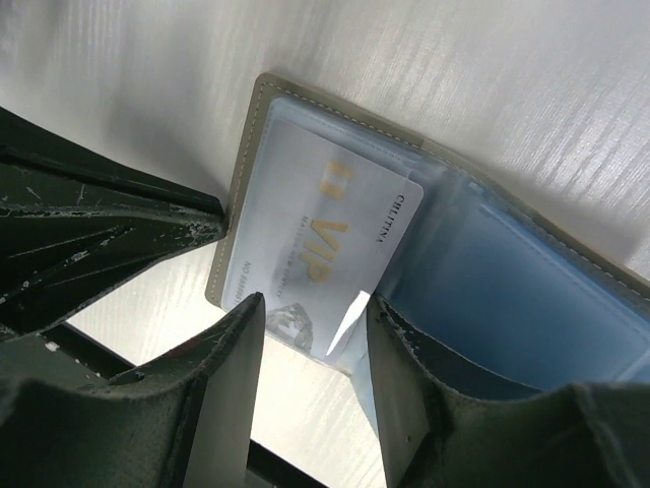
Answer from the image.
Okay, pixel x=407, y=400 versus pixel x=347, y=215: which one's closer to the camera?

The closer one is pixel x=407, y=400.

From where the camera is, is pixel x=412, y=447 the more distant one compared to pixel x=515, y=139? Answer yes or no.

No.

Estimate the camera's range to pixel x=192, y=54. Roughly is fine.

Estimated at 143 mm.

